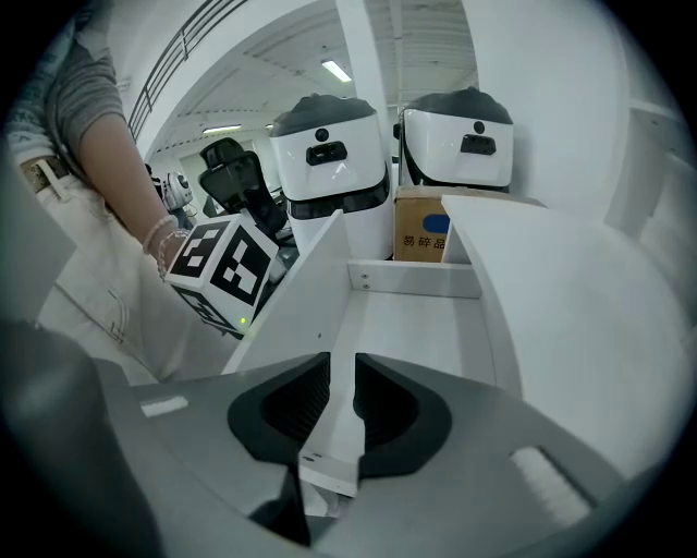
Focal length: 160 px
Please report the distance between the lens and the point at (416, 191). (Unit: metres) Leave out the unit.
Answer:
0.51
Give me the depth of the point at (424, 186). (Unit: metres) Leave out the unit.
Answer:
0.54
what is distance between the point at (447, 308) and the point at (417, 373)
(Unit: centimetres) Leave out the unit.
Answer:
29
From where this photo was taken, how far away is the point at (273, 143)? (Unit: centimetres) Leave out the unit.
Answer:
56
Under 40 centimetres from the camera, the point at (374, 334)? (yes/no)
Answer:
yes
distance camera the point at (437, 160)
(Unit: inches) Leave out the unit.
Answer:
22
